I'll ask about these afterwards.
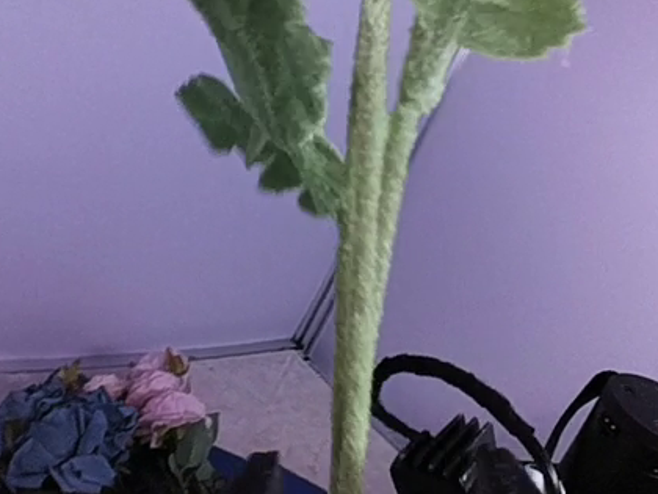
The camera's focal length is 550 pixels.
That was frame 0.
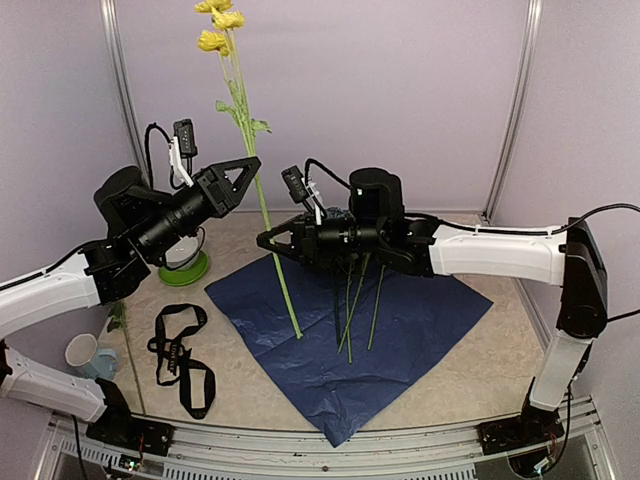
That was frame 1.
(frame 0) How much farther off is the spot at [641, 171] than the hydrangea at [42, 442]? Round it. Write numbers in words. twenty-six centimetres
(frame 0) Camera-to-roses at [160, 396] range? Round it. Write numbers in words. fifty-four centimetres
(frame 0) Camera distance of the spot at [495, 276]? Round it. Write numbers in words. eighty-two centimetres
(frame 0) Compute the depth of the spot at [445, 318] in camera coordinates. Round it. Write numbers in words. eighty-seven centimetres
